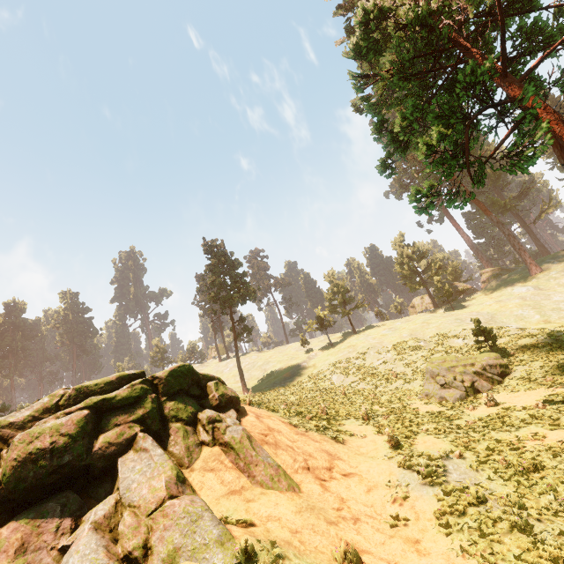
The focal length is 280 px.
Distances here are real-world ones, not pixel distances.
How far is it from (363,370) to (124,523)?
28232 mm

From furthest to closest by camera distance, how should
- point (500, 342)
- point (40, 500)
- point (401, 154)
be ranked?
point (500, 342), point (401, 154), point (40, 500)

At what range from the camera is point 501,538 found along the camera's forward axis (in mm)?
7266

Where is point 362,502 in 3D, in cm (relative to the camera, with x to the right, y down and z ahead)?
(273, 747, 954)

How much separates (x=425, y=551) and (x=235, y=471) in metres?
5.92

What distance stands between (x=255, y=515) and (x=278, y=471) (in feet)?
5.96

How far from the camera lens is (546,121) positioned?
28.6ft

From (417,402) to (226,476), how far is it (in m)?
15.6

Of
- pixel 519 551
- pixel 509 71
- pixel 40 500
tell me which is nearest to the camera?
pixel 519 551

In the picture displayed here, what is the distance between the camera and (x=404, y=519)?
342 inches

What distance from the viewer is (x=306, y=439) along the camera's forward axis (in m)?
12.8

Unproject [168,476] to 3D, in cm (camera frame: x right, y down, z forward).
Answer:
(-333, 572, 830)

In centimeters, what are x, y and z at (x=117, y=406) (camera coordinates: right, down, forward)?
(-595, 452, 1021)

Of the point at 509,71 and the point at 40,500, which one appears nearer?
the point at 40,500

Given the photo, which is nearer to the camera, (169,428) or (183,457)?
(183,457)

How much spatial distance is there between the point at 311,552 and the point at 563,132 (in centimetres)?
1529

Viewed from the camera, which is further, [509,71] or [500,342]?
[500,342]

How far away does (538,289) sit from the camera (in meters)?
40.2

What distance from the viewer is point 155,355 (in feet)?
233

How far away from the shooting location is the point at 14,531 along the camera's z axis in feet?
24.4

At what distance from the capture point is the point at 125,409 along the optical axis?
10.3 meters

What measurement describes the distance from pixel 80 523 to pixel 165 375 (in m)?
4.80

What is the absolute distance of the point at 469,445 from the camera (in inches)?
473
